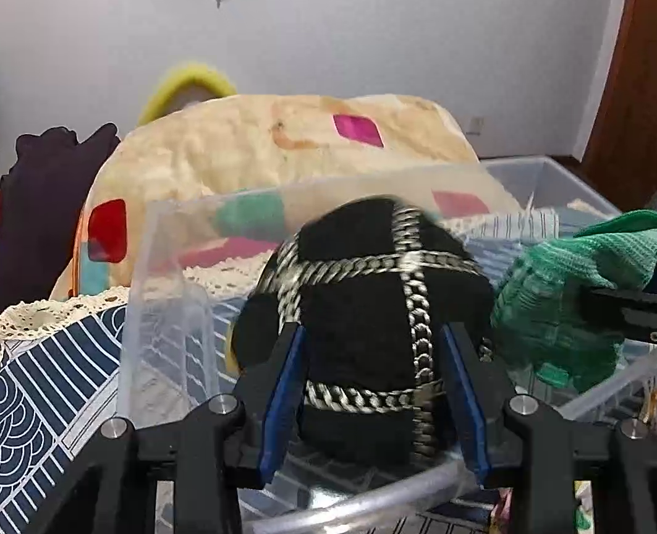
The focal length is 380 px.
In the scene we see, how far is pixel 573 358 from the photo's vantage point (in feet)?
0.441

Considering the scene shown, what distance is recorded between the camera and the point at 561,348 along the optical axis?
0.451ft

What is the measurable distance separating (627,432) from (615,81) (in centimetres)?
232.2

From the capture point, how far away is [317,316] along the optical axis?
0.129 m

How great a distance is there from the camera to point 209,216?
0.191m

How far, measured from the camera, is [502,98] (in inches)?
62.81

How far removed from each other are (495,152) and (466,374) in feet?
6.675

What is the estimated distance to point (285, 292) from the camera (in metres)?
0.142

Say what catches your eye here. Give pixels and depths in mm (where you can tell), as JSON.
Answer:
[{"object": "clear plastic bin", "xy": [172, 264]}, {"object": "green cloth", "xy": [580, 277], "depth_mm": 123}, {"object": "dark purple garment", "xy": [48, 209]}]

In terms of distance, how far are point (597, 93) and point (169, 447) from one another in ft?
8.031

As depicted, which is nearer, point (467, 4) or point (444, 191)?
point (444, 191)

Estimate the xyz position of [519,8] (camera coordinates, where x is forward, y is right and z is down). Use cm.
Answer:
(127.2, 84.0, -117.2)

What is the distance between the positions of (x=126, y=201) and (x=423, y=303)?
1.604ft

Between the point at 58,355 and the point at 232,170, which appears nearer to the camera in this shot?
the point at 58,355

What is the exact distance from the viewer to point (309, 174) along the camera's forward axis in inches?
20.84

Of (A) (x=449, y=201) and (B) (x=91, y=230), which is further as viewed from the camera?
(B) (x=91, y=230)

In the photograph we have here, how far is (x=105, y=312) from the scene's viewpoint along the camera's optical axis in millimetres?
219

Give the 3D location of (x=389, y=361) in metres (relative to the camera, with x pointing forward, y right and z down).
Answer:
(0.118, 0.019, 0.030)
